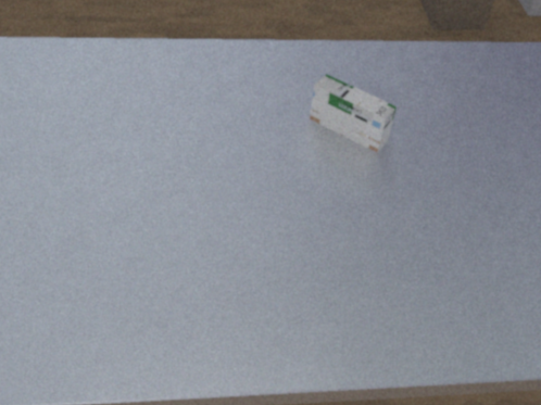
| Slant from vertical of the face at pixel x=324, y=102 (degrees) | 0 |
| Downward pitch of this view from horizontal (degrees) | 48 |
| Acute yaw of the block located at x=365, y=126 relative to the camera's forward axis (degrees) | 60 |
